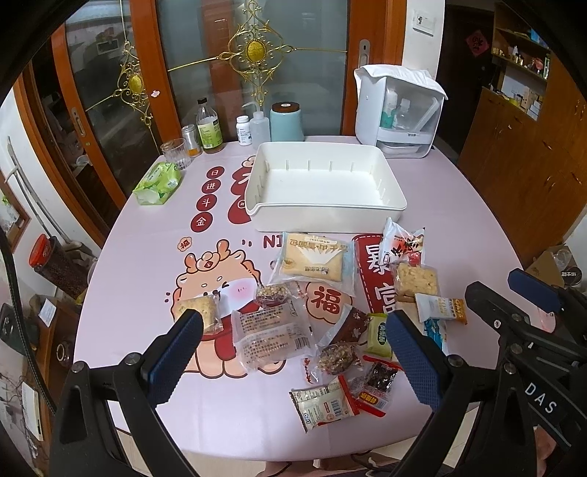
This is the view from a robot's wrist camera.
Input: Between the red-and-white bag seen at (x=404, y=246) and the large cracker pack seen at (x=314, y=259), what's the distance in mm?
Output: about 173 mm
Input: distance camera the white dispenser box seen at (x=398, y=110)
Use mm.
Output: about 528 mm
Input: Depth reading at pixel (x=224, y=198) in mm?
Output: about 540 mm
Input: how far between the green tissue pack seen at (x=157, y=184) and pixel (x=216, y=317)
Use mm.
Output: about 442 mm
